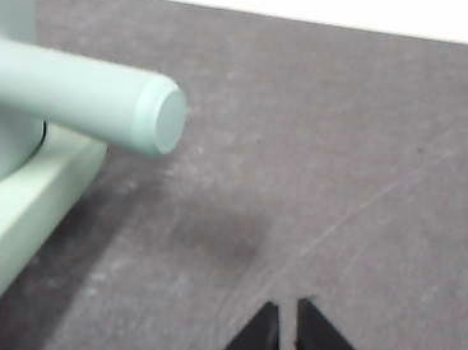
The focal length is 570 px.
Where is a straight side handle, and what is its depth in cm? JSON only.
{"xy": [73, 94], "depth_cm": 21.7}
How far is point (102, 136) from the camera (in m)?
0.220
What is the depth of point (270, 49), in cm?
61.1
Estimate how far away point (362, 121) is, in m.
0.487
